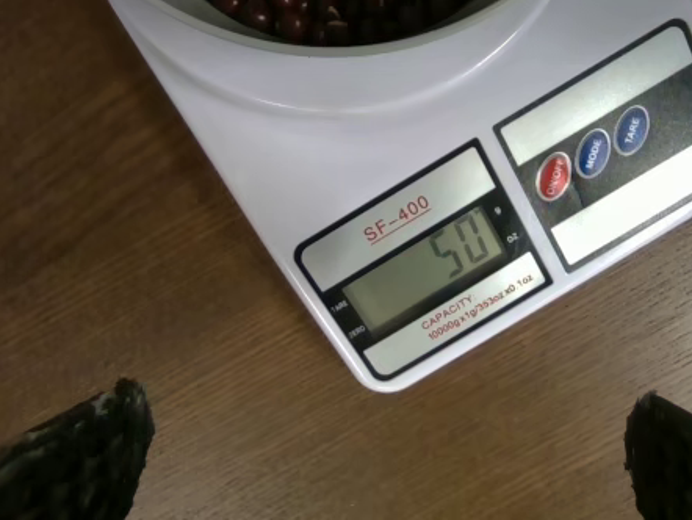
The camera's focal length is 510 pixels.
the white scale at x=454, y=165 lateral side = Right
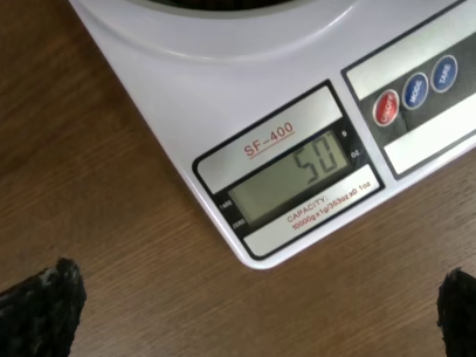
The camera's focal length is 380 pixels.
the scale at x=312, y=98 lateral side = Right
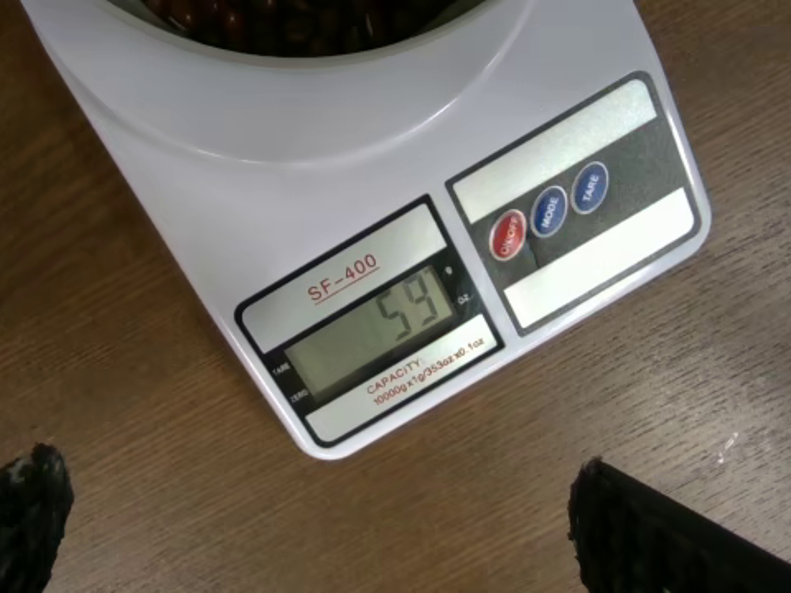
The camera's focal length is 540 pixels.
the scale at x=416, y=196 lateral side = Right
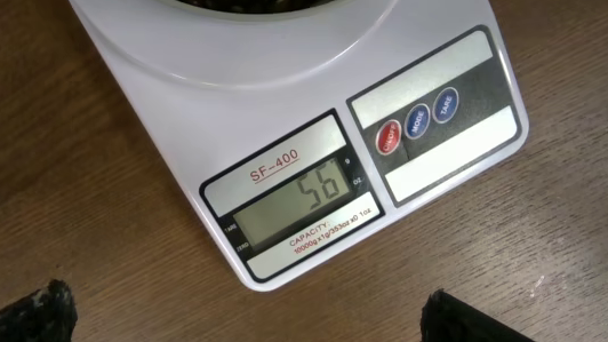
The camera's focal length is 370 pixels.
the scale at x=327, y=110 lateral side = Right
